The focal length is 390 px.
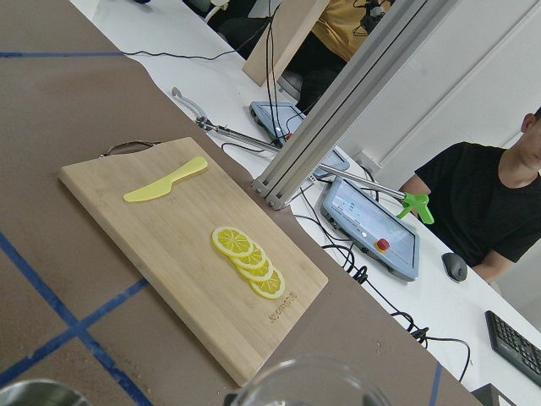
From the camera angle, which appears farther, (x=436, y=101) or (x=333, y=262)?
(x=436, y=101)

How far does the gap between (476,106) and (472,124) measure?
9.9cm

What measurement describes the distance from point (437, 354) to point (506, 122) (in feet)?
5.835

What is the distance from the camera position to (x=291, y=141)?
616mm

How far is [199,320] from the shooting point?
431 mm

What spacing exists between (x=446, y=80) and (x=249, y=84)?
144.4 cm

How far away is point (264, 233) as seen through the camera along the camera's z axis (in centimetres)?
59.4

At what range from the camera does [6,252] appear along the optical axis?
380 millimetres

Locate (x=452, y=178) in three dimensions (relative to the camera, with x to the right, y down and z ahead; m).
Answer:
(0.674, -0.085, 1.455)

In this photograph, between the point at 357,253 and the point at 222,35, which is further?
the point at 222,35

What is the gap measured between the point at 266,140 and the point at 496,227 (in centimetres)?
93.4

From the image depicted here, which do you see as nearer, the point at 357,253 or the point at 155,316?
the point at 155,316

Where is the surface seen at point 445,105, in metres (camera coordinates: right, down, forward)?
(1.002, -0.554, 2.244)

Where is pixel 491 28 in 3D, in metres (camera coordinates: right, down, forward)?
(1.145, -0.902, 2.026)

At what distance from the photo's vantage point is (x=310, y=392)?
1.003ft

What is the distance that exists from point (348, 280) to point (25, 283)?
470mm

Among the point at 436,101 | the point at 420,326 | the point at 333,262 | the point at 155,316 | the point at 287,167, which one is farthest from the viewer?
the point at 436,101

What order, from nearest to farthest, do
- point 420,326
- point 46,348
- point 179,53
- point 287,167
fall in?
1. point 46,348
2. point 287,167
3. point 420,326
4. point 179,53

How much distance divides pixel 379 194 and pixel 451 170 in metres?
0.431

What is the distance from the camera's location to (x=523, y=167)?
1.316 metres

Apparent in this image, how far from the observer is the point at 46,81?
578 mm

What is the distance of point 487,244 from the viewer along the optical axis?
1447mm

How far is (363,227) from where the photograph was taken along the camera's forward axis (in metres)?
0.977
